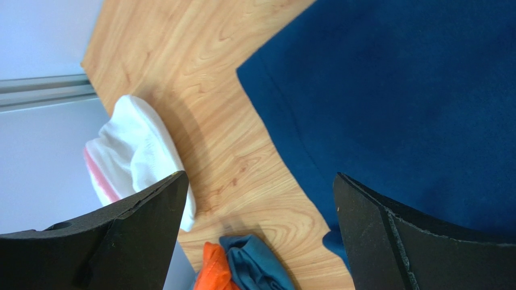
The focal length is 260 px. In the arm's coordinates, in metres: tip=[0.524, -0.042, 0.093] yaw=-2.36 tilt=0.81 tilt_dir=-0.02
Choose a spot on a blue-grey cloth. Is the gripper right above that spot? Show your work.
Blue-grey cloth: at (251, 266)
Going straight down, the gripper lands at: (316, 147)
Error right in the image ≈ -0.054 m
Error up in the image ≈ -0.135 m
Image right, in the arm's axes = (cos(yaw), sin(yaw)) = (cos(-2.36), sin(-2.36)) = (-0.710, -0.704)
Image up, in the arm's axes = (-sin(yaw), cos(yaw)) = (0.704, -0.710)
Move = error right · image right + error up · image up = -0.054 · (-0.710, -0.704) + (-0.135) · (0.704, -0.710) = (-0.057, 0.134) m
Target = tip + move = (0.524, -0.042) + (-0.057, 0.134) = (0.467, 0.092) m
Length of the move = √((-0.057)² + 0.134²) = 0.146 m
Lined up (within 0.02 m)? 0.146 ≥ 0.02, so no
